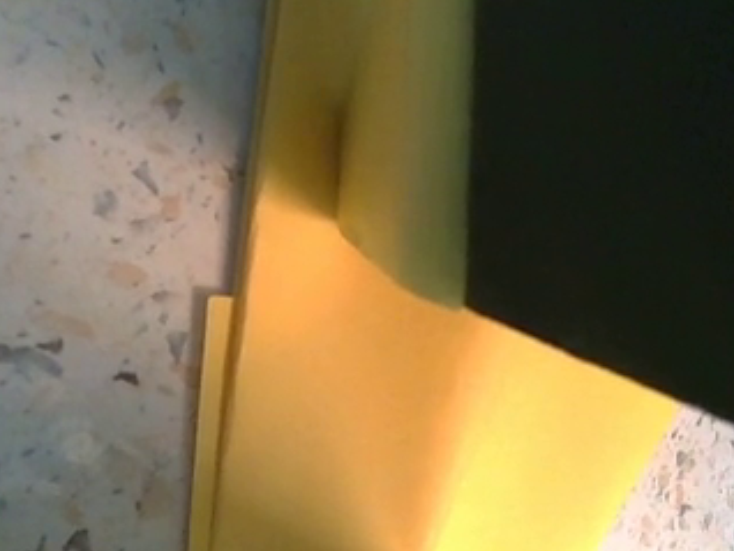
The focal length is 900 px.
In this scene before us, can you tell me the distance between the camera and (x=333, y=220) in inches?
3.46

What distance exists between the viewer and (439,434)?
0.331ft

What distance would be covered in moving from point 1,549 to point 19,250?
23mm

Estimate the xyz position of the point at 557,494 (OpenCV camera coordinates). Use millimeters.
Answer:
(26, 29, 118)

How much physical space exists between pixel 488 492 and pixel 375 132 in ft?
0.17

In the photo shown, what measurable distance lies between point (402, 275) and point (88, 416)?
0.03 metres

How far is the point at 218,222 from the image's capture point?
82mm

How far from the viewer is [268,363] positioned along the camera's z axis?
0.276 ft

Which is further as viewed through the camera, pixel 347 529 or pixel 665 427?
pixel 665 427

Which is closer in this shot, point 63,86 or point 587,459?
point 63,86

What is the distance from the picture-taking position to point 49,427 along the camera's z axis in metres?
0.07

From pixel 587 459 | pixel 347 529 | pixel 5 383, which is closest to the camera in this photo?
pixel 5 383

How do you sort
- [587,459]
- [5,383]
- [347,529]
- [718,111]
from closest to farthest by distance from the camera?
[718,111]
[5,383]
[347,529]
[587,459]

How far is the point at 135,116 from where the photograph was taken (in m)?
0.08

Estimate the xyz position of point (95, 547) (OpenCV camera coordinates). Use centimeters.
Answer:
(-2.3, 2.3, 7.4)

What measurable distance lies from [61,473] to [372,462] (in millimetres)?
33

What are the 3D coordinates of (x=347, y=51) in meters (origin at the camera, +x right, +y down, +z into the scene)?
(-0.002, -0.021, 0.086)

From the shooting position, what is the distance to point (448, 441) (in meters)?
0.10

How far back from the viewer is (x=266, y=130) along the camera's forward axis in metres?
0.08

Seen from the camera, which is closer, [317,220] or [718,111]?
[718,111]

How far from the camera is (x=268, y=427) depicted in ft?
0.28
